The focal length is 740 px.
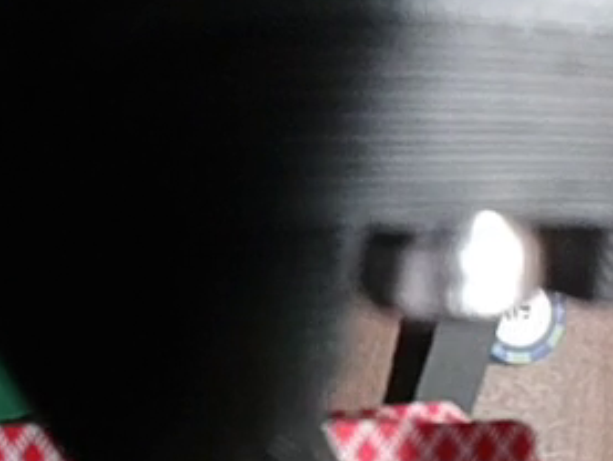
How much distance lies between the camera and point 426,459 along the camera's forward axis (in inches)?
2.62

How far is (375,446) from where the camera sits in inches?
2.61

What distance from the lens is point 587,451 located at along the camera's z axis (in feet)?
0.893

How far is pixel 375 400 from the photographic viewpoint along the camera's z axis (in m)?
0.269

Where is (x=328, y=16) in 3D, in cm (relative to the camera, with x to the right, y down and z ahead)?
(0.1, -0.9, 3.0)

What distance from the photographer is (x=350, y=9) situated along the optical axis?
3.0 centimetres

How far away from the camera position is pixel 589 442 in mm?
273

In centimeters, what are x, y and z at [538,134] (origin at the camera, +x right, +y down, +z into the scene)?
(1.0, -0.4, 3.2)

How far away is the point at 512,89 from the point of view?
0.104 feet

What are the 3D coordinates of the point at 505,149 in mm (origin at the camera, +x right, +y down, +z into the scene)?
(9, -4, 32)

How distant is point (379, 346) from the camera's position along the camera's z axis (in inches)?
10.72

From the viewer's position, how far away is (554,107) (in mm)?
32
